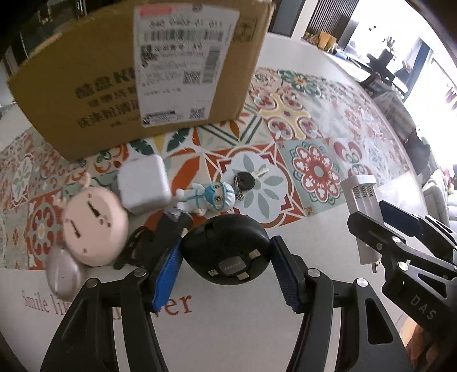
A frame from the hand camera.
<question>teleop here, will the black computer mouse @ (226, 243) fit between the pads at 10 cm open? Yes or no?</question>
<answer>yes</answer>
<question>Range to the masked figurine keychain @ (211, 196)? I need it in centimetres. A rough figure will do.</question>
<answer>14</answer>
